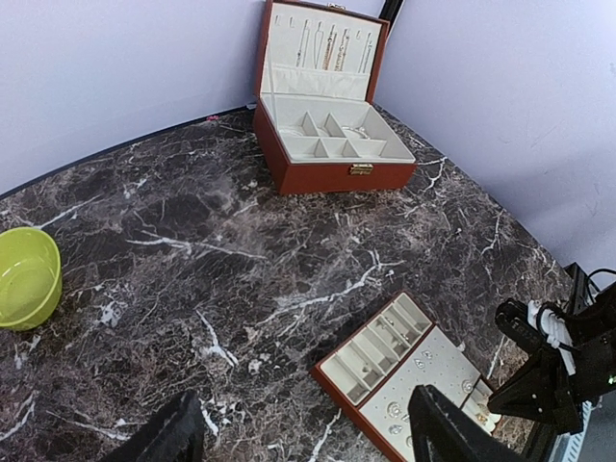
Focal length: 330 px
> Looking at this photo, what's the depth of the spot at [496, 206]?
It's roughly 62.3 centimetres from the lens.
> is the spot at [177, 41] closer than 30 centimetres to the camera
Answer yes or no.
no
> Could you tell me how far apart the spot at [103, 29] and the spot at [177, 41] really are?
Around 12.1 centimetres, point to point.
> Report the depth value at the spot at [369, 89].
About 59.7 centimetres.
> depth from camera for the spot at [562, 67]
Approximately 46.3 centimetres.
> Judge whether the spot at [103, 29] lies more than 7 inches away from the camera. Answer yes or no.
yes
